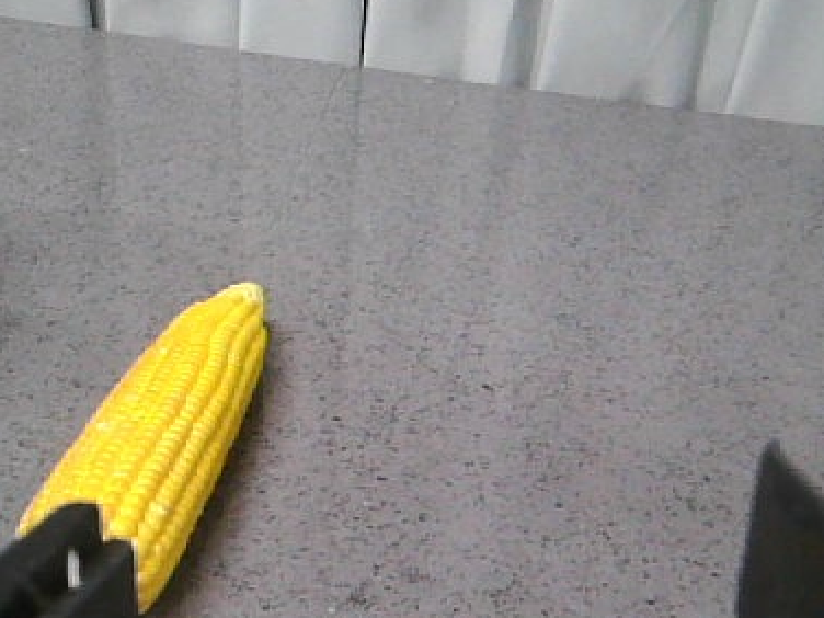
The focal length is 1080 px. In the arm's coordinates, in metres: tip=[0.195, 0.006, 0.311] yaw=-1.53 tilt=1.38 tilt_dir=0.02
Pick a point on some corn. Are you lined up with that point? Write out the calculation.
Corn: at (143, 463)
Where the gripper would land if lowered straight down: below the picture
Error right in the picture ≈ -0.082 m
Error up in the picture ≈ 0.191 m
Picture right, in the arm's axes = (cos(yaw), sin(yaw)) = (cos(-1.53), sin(-1.53)) = (0.041, -0.999)
Picture up, in the arm's axes = (-sin(yaw), cos(yaw)) = (0.999, 0.041)
Move = error right × picture right + error up × picture up = -0.082 × (0.041, -0.999) + 0.191 × (0.999, 0.041) = (0.187, 0.090) m
Goal = tip + move = (0.195, 0.006) + (0.187, 0.090) = (0.382, 0.096) m
Length of the move = √(0.187² + 0.090²) = 0.208 m
Lined up (within 0.02 m)? 0.208 ≥ 0.02, so no
